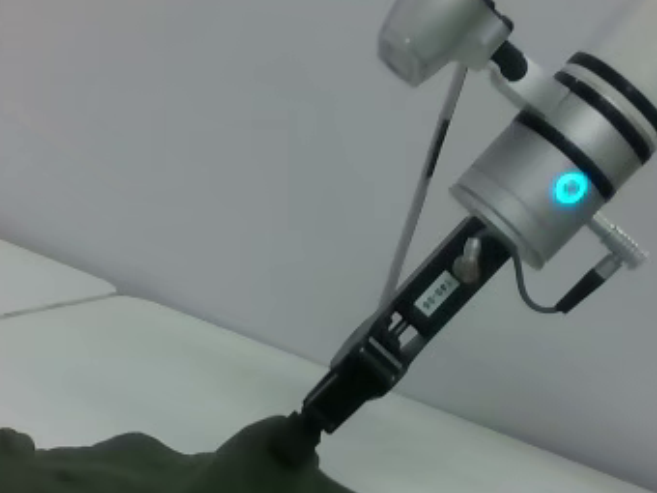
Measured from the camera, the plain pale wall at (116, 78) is 34.3 inches away.
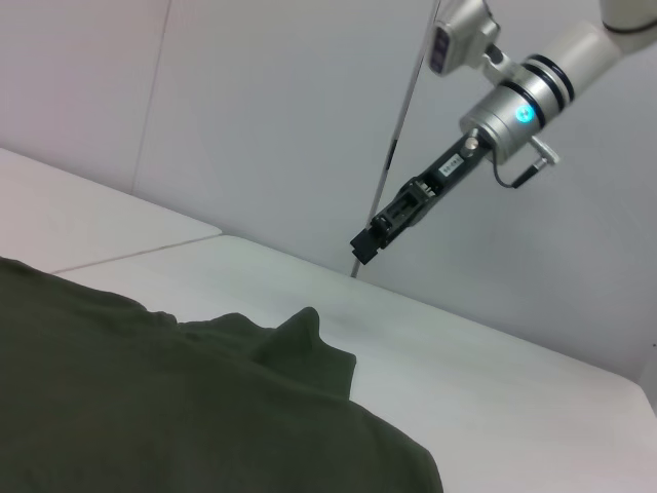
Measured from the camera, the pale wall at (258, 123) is 33.2 inches away.
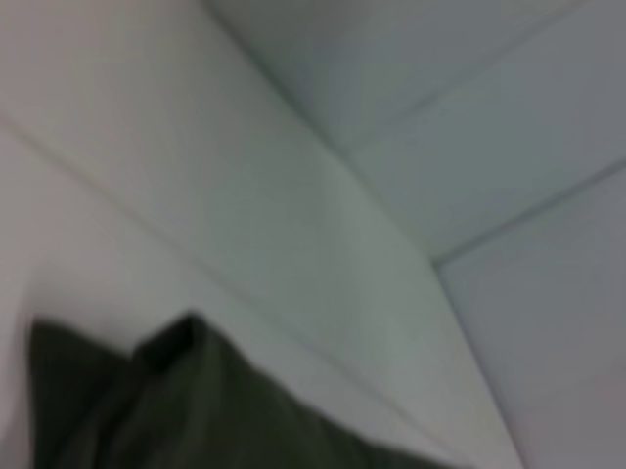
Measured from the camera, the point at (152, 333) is 12.1 inches away.
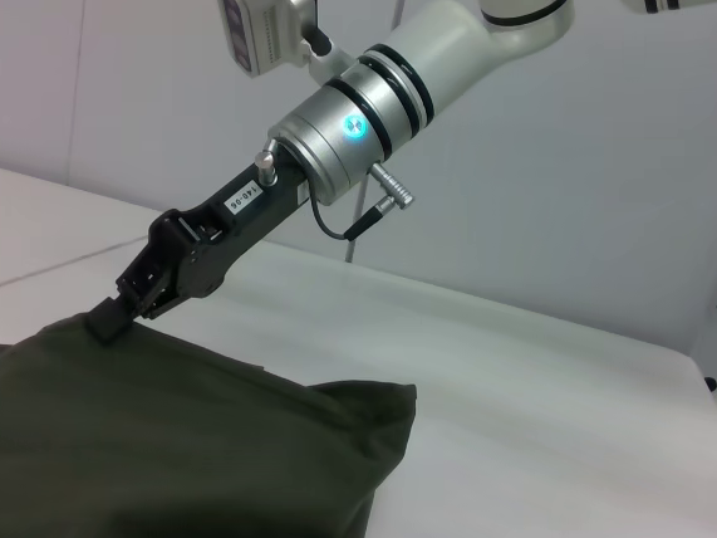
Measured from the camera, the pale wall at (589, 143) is 29.4 inches away.
